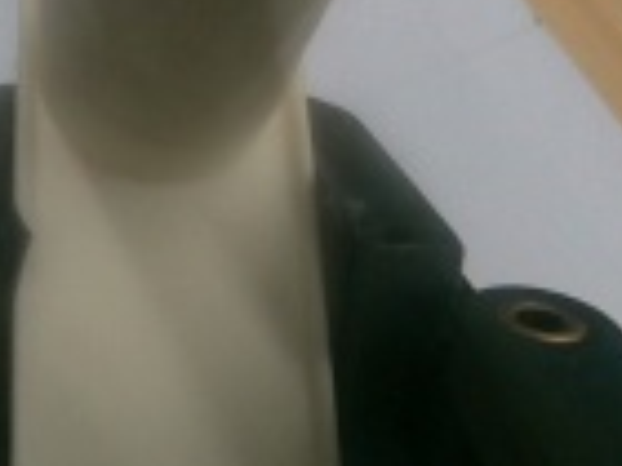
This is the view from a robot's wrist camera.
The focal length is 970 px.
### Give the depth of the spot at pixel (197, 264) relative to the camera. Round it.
about 3 in

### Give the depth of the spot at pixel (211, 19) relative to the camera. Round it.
about 3 in

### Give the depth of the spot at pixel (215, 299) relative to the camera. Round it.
about 3 in

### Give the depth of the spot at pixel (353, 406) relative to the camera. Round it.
about 3 in

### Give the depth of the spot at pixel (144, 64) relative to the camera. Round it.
about 3 in

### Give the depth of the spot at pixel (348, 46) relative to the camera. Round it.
about 11 in

